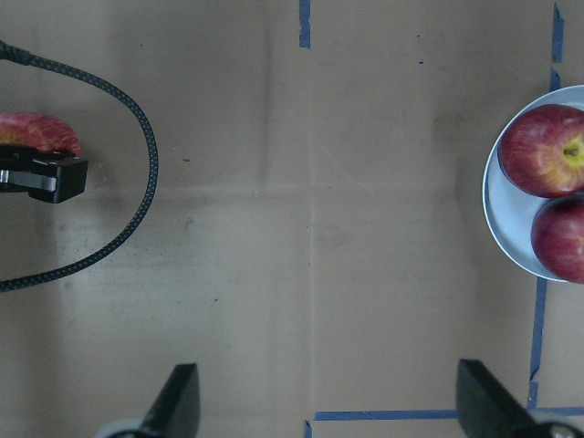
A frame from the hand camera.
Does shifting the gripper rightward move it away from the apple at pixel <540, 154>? No
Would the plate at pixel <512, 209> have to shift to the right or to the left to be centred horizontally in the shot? left
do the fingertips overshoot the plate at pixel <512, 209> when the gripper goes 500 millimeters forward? Yes
